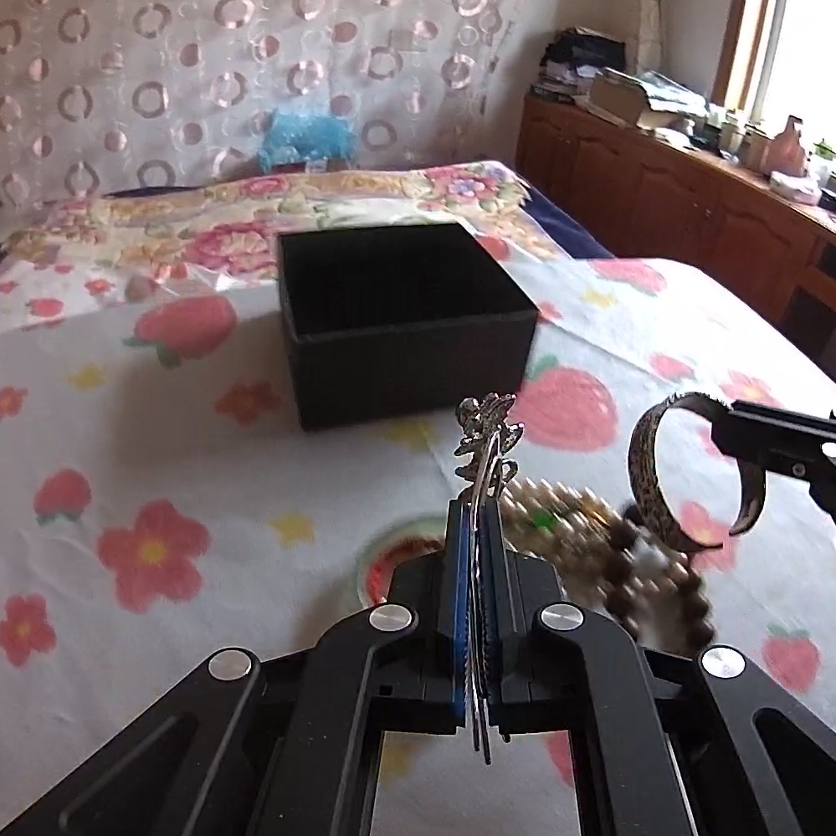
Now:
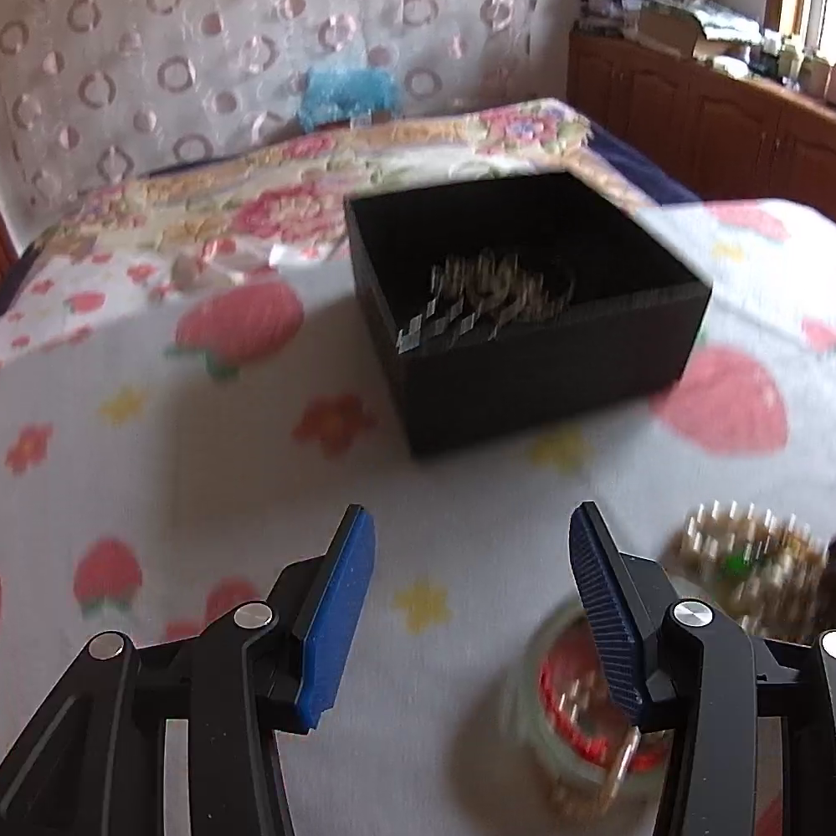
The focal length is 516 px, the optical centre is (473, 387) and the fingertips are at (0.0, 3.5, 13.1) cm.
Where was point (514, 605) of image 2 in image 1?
[362, 533]
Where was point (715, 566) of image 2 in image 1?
[524, 520]
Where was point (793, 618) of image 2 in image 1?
[588, 568]
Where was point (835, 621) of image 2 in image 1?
[622, 573]
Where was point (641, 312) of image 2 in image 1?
[476, 325]
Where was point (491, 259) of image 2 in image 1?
[383, 289]
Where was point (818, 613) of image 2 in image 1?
[608, 565]
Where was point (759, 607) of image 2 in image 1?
[556, 554]
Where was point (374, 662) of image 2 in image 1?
[252, 562]
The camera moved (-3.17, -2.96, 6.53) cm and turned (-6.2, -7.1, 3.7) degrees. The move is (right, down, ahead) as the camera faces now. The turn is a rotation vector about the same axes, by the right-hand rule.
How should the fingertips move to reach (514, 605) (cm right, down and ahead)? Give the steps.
In image 1: (362, 533)
Lens distortion: small
Corrected for the turn = (362, 533) rotated by (6.2, 7.1, -3.7) degrees = (437, 477)
Parallax in y = 477 − 605 = -128 px
Pixels from centre = 477 − 387 = 90 px
Depth = (focal length × move down − pixels from centre × move ahead) / parallax = (516 × (-2.96) − 90 × 6.53) / (-128) = (-1527.36 − 587.7) / (-128) = -2115.06 / (-128) = 16.5 cm
Right of the camera ≈ 1.4 cm
Down from the camera ≈ 7.5 cm
From the fingertips = (right, down, depth) − fingertips = (1.4, 7.5, 16.5) − (0.0, 3.5, 13.1) = (1.4, 4.0, 3.4) cm
Between the fingers? no
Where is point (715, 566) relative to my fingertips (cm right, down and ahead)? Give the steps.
In image 1: (524, 520)
Lens distortion: too large to triangulate
Estimated depth ≈ 15.5 cm
Right of the camera ≈ 8.2 cm
Down from the camera ≈ 6.1 cm
From the fingertips = (right, down, depth) − fingertips = (8.2, 6.1, 15.5) − (0.0, 3.5, 13.1) = (8.2, 2.6, 2.4) cm
Between the fingers? no
